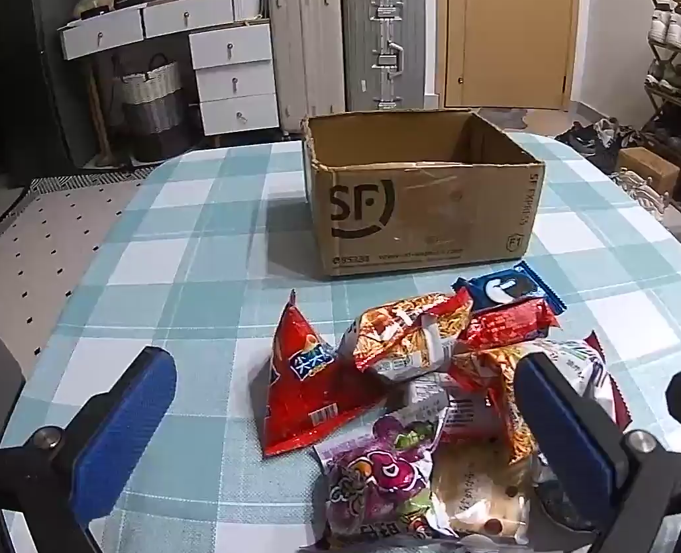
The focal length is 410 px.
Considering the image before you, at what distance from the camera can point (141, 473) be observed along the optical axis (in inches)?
8.52

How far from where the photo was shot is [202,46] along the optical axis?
4.704 feet

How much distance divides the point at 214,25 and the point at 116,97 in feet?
2.09

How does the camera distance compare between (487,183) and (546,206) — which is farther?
(546,206)

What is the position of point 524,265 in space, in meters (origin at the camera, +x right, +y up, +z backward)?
(0.163, 0.007, -0.336)

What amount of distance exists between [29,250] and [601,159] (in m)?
2.43

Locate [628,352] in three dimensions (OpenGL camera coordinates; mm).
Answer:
(234, -69, -269)

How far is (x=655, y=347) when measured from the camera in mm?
267

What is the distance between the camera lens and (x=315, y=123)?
1.352 ft

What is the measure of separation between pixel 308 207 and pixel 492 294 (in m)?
0.24

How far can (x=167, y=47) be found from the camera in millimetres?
1717

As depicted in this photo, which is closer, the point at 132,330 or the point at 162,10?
the point at 132,330

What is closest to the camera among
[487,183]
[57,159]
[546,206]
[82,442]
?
[82,442]

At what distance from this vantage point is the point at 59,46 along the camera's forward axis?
1347mm

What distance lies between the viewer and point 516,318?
0.24 m

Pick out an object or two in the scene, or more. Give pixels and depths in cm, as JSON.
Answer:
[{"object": "red chip bag", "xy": [308, 383], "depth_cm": 22.9}, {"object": "cardboard box", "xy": [420, 197], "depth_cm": 31.3}, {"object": "blue biscuit pack", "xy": [510, 287], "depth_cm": 30.3}, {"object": "blue-and-white checked cloth", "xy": [195, 244], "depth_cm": 41.4}]

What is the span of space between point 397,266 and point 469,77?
2.23 m

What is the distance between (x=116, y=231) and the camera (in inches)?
17.25
